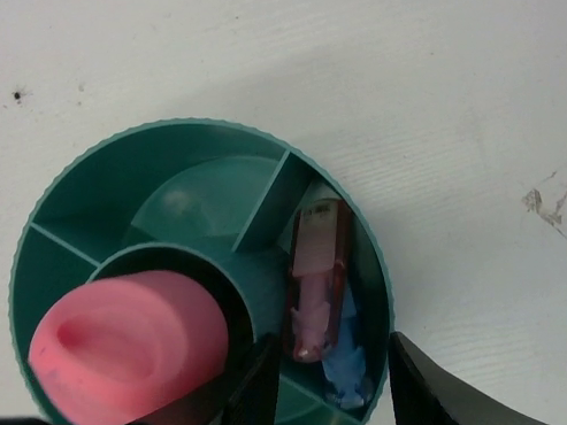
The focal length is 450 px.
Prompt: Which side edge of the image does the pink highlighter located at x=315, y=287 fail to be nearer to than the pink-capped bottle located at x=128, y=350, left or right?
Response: left

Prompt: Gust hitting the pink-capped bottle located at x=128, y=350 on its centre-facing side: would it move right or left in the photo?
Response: left

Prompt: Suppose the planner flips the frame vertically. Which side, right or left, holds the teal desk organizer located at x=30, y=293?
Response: left

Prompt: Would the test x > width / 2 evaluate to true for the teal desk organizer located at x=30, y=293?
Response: no

